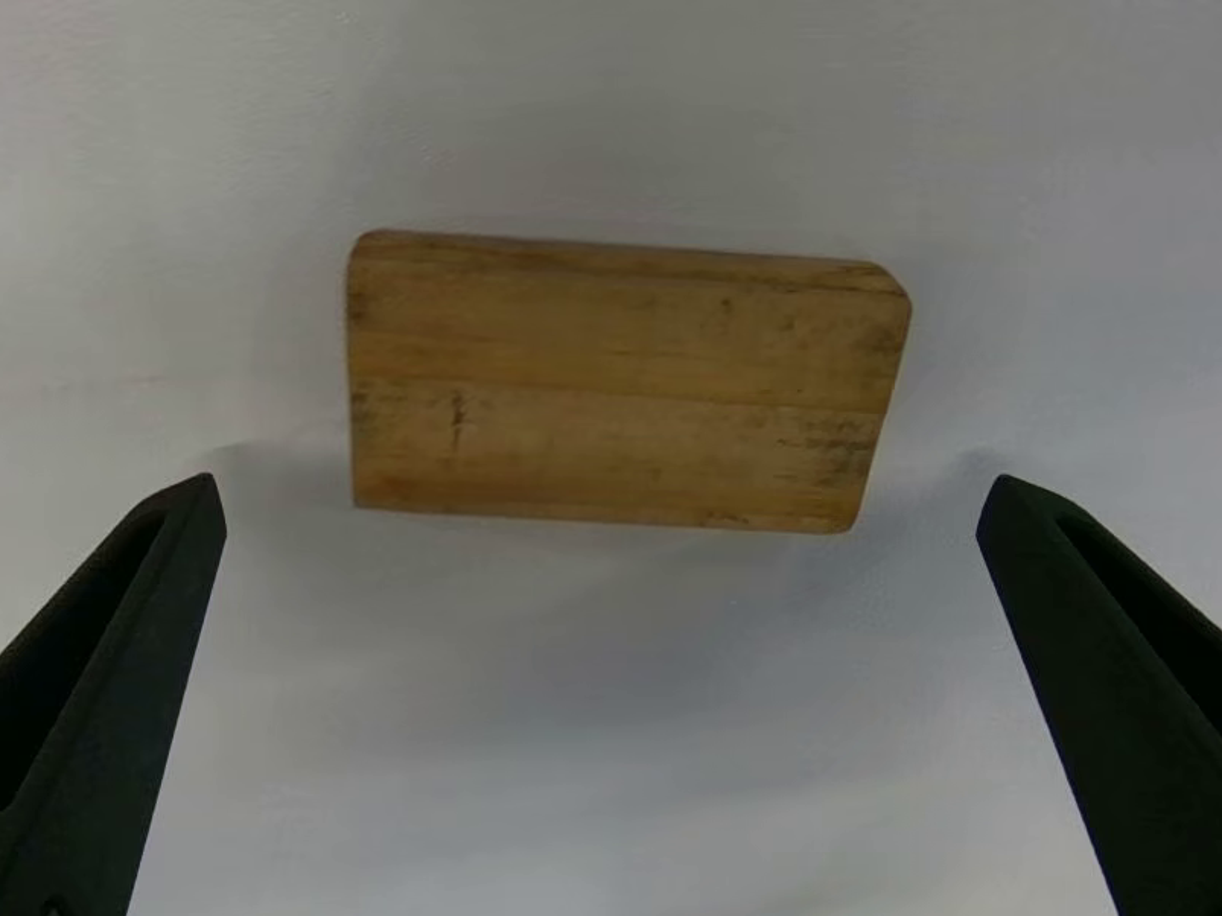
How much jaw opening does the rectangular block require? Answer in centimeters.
To fit around the rectangular block, the fingers should spread 3cm.
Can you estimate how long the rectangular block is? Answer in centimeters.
The real-world length of the rectangular block comes to approximately 6cm.
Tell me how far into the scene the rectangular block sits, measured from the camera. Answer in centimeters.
The rectangular block has a depth from the camera of 11cm.
